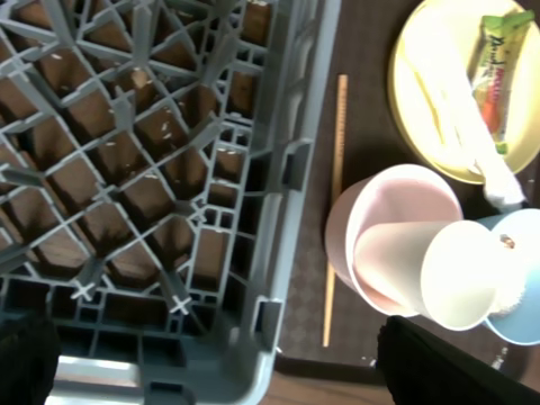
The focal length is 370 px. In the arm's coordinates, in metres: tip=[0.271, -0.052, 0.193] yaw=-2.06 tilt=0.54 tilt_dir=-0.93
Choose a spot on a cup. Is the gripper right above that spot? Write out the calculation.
Cup: pixel (426, 262)
Where the gripper would land: (156, 253)
Error right in the image ≈ 0.169 m
Error up in the image ≈ -0.001 m
Image right, in the arm's axes = (cos(yaw), sin(yaw)) = (cos(-2.06), sin(-2.06)) = (-0.470, -0.883)
Image up, in the arm's axes = (-sin(yaw), cos(yaw)) = (0.883, -0.470)
Move = error right × image right + error up × image up = 0.169 × (-0.470, -0.883) + (-0.001) × (0.883, -0.470) = (-0.080, -0.149) m
Target = tip + move = (0.271, -0.052) + (-0.080, -0.149) = (0.191, -0.201) m
Distance to move = √((-0.080)² + (-0.149)²) = 0.169 m
Lined up (within 0.02 m)? 0.169 ≥ 0.02, so no
